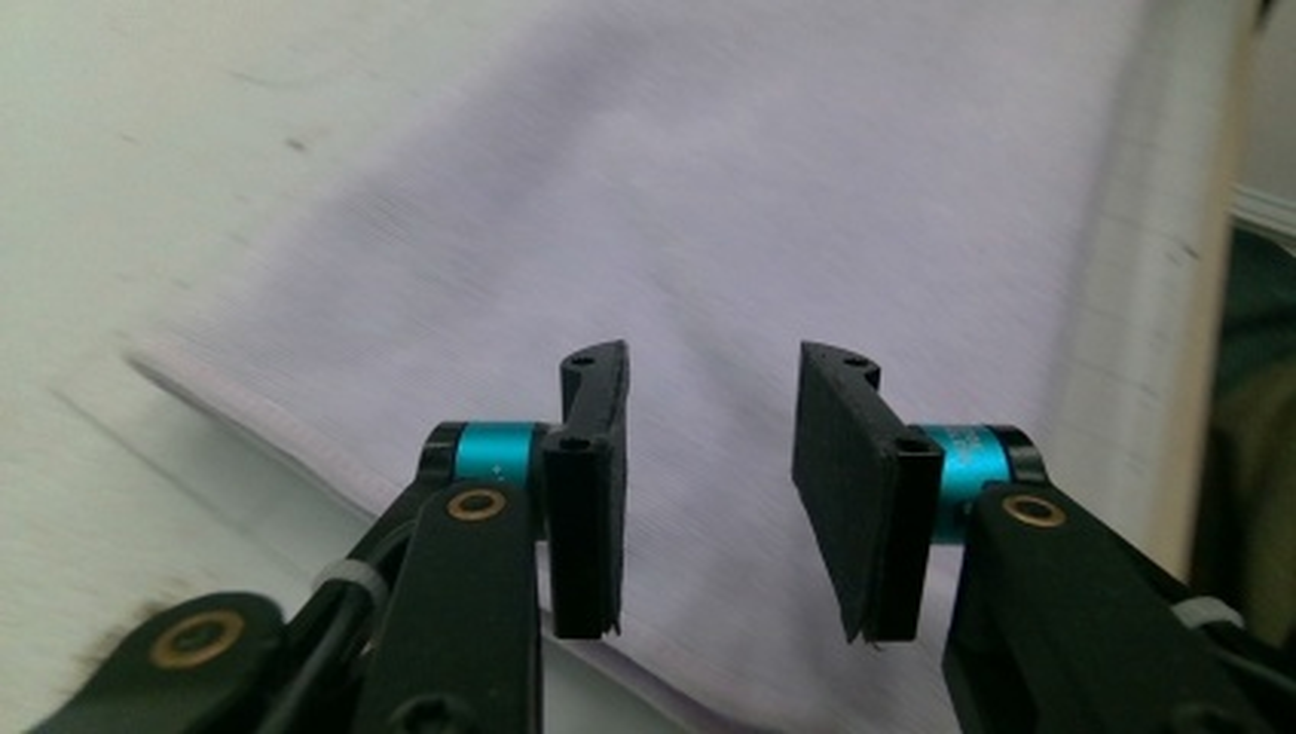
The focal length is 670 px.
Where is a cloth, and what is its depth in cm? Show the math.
Location: (713, 181)
Edge pixels: (288, 215), (1049, 396)
Size in pixels = sqrt((1049 - 288)^2 + (396 - 215)^2) = 782 px
Physical size ≈ 21.7 cm
Depth = focal length * physical size / size in pixels = 670 * 21.7 / 782 = 18.6 cm
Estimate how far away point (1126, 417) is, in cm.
16.0
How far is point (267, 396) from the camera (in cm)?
16.4
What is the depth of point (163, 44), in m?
0.247
